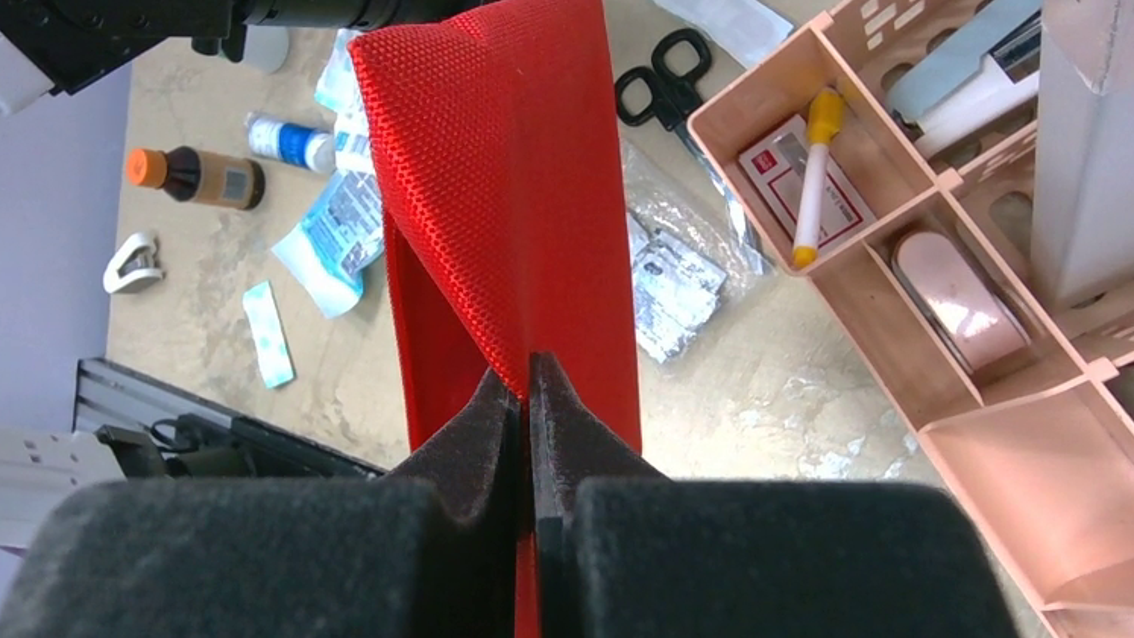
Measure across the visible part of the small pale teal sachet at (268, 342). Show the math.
Real size ~ 9.0 cm
Endpoints: (253, 286), (280, 384)
Size in the image = sqrt((280 - 253)**2 + (384 - 286)**2) = 102 px
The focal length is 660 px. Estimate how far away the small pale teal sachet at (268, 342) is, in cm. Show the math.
Distance from the camera = focal length * real size / size in the image = 660 * 9.0 / 102 = 58.2 cm
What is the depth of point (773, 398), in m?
0.355
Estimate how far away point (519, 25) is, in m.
0.131
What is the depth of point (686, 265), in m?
0.373
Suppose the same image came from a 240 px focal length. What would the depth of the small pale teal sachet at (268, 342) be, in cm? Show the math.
Distance from the camera = focal length * real size / size in the image = 240 * 9.0 / 102 = 21.2 cm
